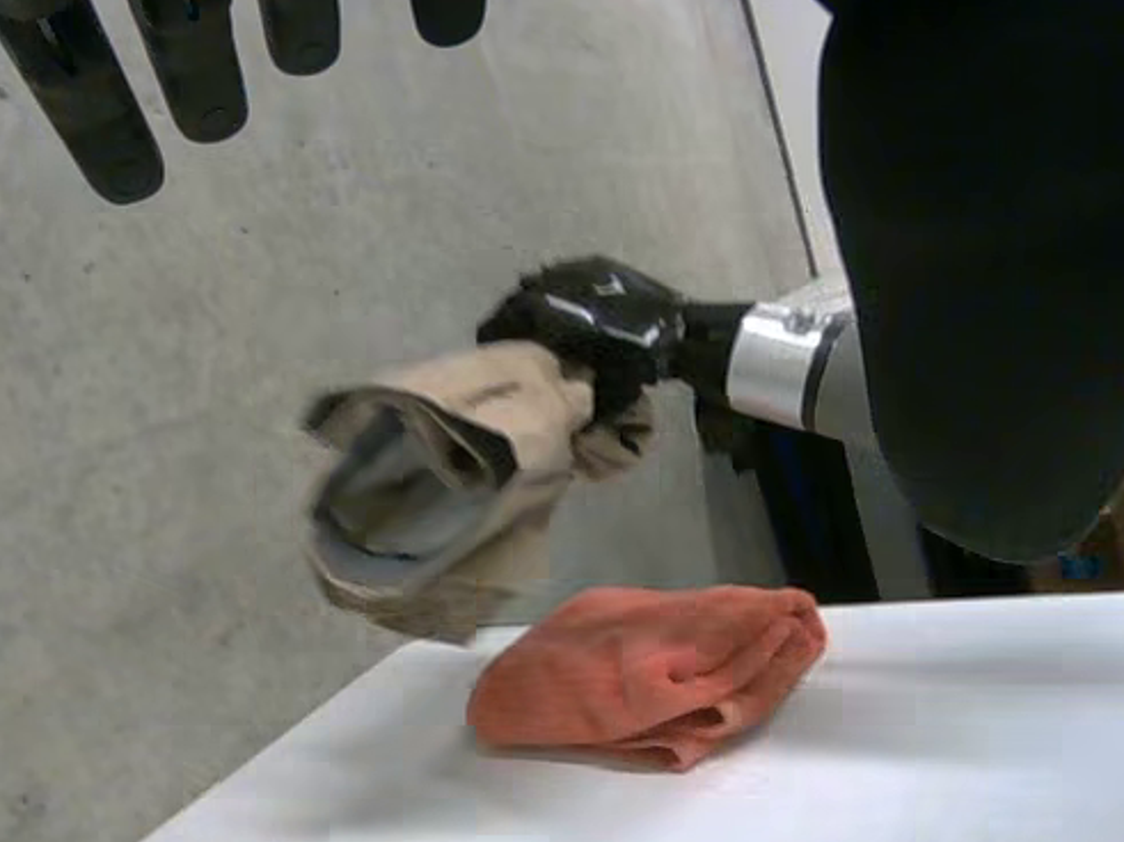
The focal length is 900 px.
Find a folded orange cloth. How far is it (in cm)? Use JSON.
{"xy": [648, 678], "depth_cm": 54.1}
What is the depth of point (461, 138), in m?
1.254
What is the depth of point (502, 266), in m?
1.284
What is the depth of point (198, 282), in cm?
83.9
